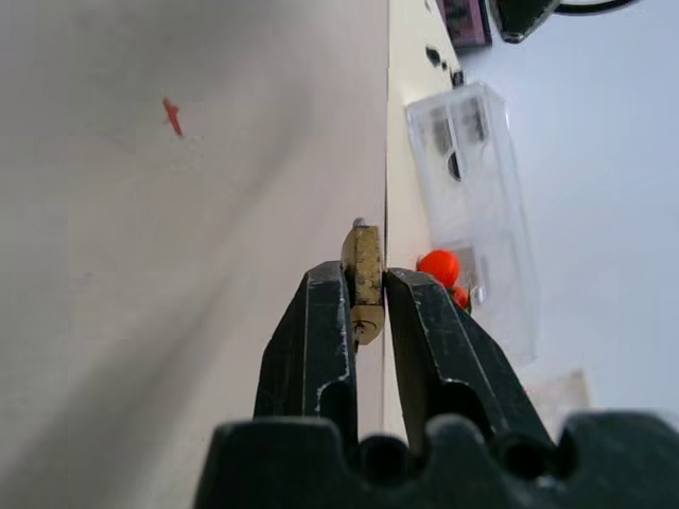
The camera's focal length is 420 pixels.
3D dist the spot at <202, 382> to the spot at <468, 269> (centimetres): 38.0
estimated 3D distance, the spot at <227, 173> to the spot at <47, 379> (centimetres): 10.8
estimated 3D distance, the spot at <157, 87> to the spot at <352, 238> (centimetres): 11.1
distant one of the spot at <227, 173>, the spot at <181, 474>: spot at <227, 173>
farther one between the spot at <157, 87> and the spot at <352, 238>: spot at <157, 87>
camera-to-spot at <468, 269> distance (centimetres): 47.7
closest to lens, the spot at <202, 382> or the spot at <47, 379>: spot at <47, 379>
